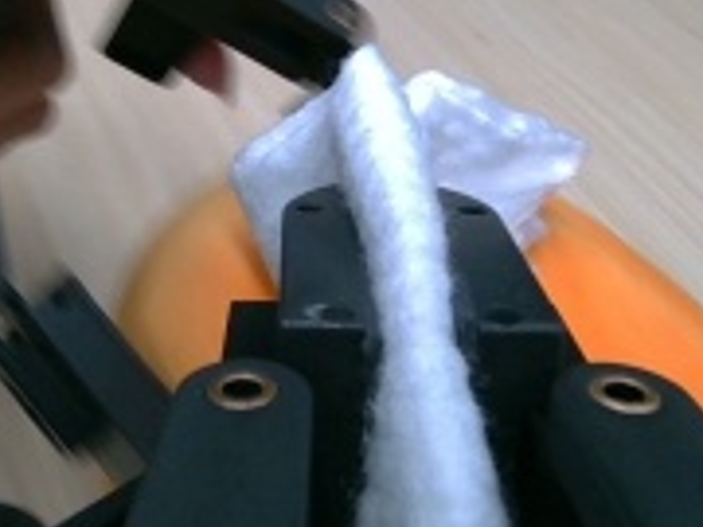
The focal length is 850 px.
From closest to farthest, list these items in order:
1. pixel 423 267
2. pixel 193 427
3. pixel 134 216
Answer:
pixel 193 427 → pixel 423 267 → pixel 134 216

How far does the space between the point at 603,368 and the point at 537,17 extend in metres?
0.416

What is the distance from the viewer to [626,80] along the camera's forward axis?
43.2 centimetres

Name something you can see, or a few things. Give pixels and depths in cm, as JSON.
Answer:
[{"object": "folded white wipe", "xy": [408, 310], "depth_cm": 8.5}]

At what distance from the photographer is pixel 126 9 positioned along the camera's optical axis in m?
0.171

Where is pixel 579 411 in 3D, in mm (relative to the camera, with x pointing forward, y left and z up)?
(68, -18, -11)

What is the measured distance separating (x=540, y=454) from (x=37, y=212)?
0.237 meters

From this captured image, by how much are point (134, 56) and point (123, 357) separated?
3.42 inches

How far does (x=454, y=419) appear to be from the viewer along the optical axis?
0.077 m

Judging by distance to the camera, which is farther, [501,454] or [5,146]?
[5,146]

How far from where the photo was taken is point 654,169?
0.381m

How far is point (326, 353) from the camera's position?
0.253ft

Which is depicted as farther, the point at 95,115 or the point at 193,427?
the point at 95,115

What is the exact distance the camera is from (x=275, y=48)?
0.529 feet

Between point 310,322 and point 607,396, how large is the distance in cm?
2.6

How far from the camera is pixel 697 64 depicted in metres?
0.462

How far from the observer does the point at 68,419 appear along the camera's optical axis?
12.0 cm

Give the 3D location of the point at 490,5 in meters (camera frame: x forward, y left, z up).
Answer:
(0.454, -0.074, 0.139)
